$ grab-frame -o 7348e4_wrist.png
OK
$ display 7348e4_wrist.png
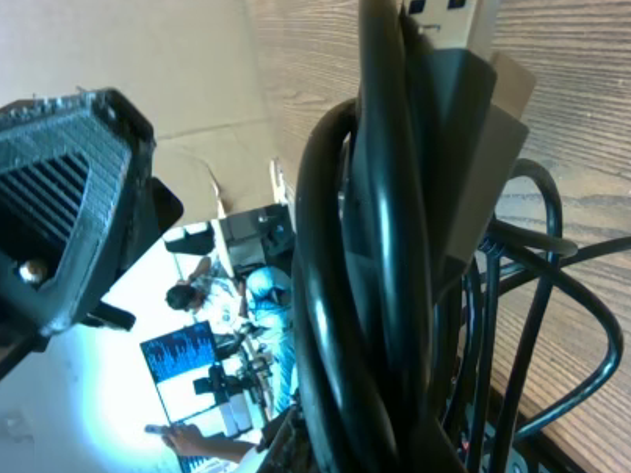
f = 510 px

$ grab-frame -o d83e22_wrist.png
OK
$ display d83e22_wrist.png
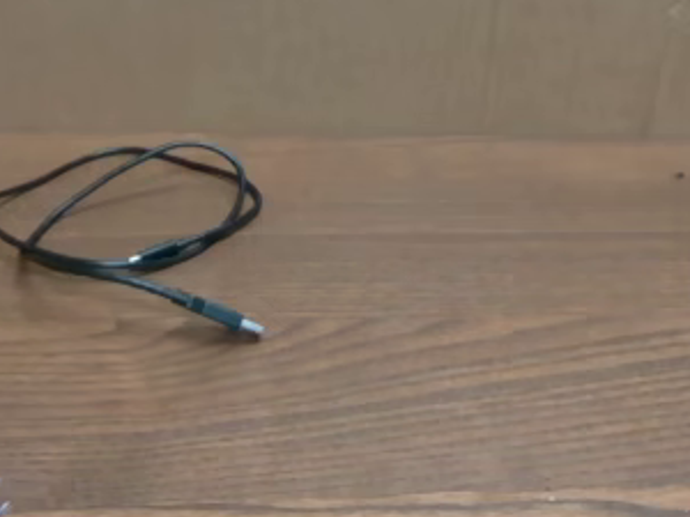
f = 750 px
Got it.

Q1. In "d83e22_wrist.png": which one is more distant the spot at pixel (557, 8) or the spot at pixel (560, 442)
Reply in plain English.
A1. the spot at pixel (557, 8)

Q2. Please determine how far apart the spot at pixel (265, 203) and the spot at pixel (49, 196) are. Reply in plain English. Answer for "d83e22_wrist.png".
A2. About 14.8 cm, straight-line.

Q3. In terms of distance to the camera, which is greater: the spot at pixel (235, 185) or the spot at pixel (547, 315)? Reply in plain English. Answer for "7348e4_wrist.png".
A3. My answer is the spot at pixel (235, 185).

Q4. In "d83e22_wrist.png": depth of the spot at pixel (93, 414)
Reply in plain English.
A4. 34.0 cm or so.

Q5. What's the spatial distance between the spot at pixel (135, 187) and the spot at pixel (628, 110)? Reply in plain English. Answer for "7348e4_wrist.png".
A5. roughly 20.2 cm

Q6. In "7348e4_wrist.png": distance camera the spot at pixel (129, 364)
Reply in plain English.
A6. Maybe 358.5 cm.

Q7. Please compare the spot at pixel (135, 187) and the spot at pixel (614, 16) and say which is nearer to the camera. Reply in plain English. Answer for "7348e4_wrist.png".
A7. The spot at pixel (135, 187) is in front.

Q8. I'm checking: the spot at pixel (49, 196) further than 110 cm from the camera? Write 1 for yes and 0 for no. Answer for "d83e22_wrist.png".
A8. 0

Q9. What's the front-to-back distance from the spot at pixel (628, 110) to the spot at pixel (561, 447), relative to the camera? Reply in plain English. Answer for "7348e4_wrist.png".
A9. It's 12.4 cm farther away.

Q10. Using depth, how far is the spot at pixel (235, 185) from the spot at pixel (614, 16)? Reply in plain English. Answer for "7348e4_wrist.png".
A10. Looks like 73.0 cm.

